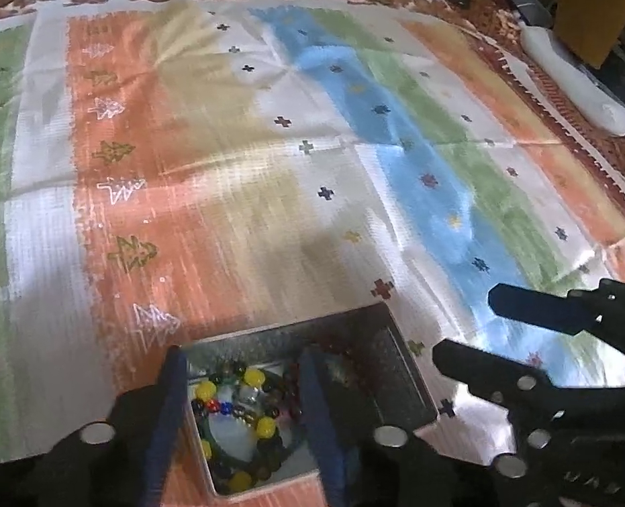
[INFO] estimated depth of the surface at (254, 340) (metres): 0.24
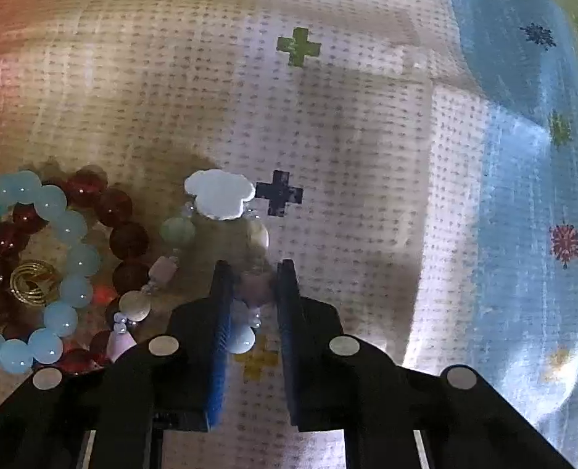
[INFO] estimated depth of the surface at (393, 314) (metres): 0.13
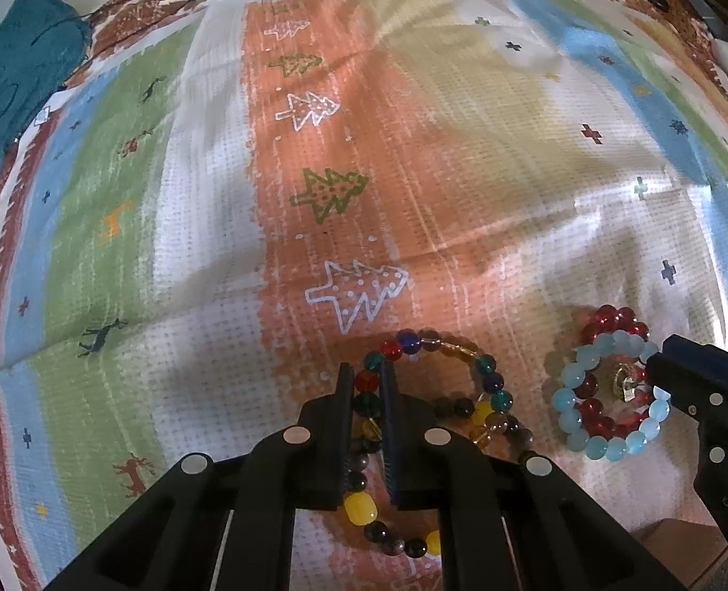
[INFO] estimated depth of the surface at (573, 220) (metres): 0.15
